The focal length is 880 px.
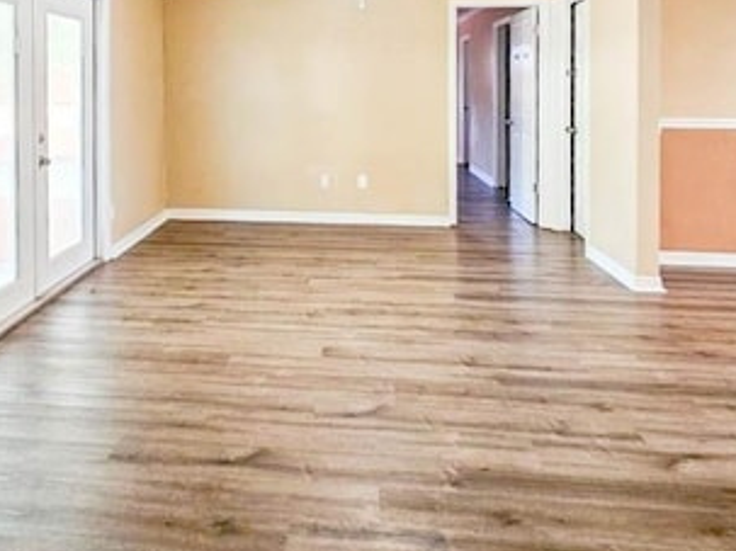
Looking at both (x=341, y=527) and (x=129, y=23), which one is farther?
(x=129, y=23)

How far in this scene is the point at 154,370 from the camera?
416 centimetres

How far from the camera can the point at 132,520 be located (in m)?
2.67

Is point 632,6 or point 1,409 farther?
point 632,6

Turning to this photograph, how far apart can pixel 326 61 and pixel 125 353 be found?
4.85 m

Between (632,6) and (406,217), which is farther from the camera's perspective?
(406,217)

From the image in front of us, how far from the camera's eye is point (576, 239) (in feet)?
26.2

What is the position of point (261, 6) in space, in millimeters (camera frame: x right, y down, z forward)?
(-1051, -2616, 8421)

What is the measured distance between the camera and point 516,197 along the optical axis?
9.82m

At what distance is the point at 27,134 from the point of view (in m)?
5.00

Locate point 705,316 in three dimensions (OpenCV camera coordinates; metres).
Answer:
(1.94, 0.24, 5.43)

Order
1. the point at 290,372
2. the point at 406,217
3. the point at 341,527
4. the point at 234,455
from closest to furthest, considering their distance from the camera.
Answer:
the point at 341,527
the point at 234,455
the point at 290,372
the point at 406,217

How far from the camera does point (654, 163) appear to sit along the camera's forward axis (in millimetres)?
5911

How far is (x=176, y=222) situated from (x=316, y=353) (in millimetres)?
4512

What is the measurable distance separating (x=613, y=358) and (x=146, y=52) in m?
5.25

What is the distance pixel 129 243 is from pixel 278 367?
141 inches

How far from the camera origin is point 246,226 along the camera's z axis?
848 cm

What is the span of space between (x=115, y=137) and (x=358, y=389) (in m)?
3.91

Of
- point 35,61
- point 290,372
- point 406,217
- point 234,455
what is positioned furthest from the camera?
point 406,217

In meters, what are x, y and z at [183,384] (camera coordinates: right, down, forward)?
(-0.85, 0.50, 3.96)

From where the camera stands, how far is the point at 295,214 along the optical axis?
877cm

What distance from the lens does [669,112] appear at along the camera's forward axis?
6.81 metres

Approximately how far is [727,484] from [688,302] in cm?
281
